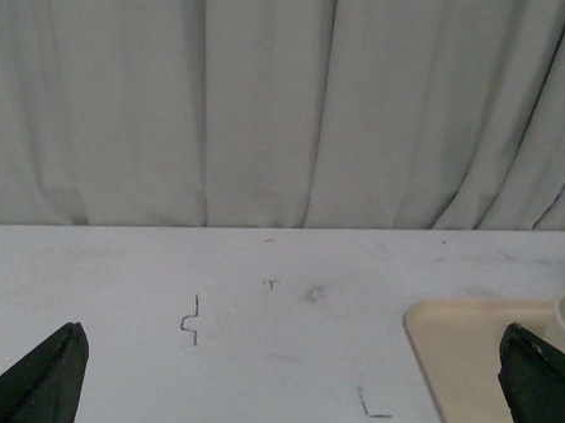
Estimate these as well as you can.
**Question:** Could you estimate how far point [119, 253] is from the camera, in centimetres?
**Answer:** 57.2cm.

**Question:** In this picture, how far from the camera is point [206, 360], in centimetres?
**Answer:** 43.7cm.

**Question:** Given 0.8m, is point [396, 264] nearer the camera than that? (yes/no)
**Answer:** Yes.

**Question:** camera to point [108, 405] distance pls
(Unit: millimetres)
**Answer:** 386mm.

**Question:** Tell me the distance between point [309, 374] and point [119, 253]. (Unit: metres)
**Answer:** 0.268m.

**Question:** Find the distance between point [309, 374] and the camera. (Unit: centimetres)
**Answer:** 43.2cm.

